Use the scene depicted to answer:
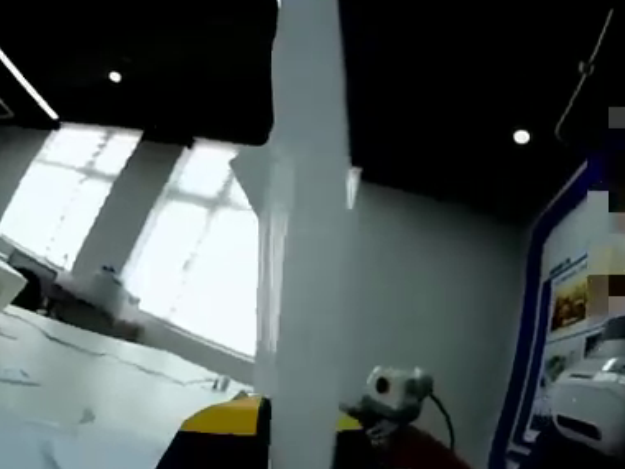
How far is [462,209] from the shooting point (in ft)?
9.03

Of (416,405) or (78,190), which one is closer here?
(416,405)

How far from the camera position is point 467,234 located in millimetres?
2655

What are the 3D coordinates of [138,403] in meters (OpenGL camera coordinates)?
(-0.364, -0.372, -0.618)

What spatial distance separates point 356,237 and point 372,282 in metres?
0.38

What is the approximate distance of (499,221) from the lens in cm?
267.8

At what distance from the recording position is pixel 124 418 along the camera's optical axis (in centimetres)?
48.6

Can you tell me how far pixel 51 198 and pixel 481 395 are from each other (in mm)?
4632

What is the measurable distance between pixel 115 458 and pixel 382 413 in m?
0.35

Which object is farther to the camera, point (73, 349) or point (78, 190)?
point (78, 190)

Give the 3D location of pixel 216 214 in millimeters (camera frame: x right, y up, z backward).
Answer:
(-835, 174, -2946)

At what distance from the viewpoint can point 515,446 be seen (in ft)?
5.07

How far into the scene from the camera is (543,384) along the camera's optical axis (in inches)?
59.38

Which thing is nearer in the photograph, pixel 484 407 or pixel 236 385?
pixel 236 385

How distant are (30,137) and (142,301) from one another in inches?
135.74

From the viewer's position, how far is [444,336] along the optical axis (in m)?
2.33

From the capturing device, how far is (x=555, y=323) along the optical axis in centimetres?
162.9
